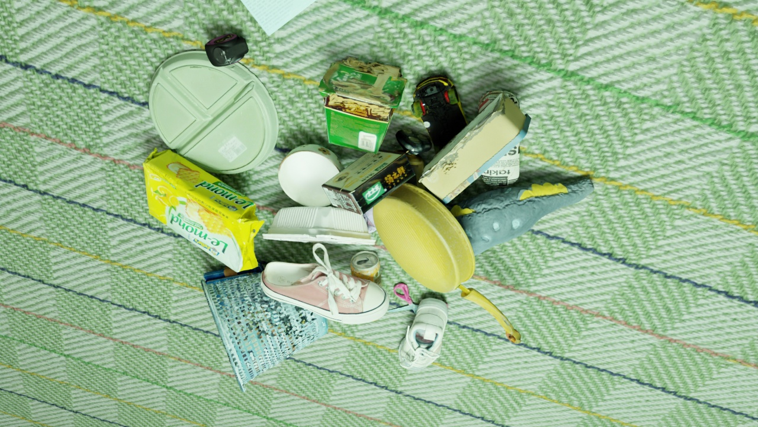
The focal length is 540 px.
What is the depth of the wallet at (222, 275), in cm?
115.7
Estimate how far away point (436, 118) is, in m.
0.832
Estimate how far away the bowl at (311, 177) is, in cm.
93.4
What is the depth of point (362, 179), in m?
0.822
